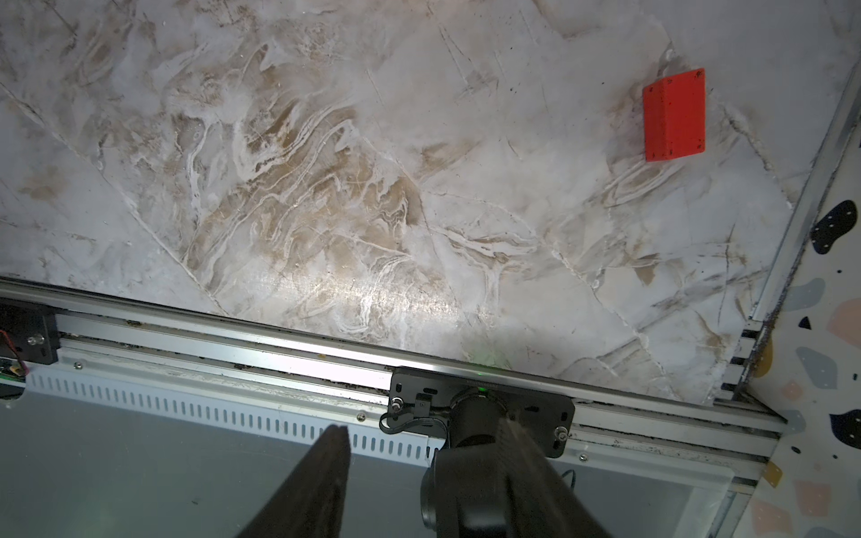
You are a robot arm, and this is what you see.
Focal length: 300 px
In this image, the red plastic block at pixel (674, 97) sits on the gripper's right.
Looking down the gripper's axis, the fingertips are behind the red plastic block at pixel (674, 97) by 202 mm.
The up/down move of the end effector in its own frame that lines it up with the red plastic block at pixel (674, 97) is 93 mm up.
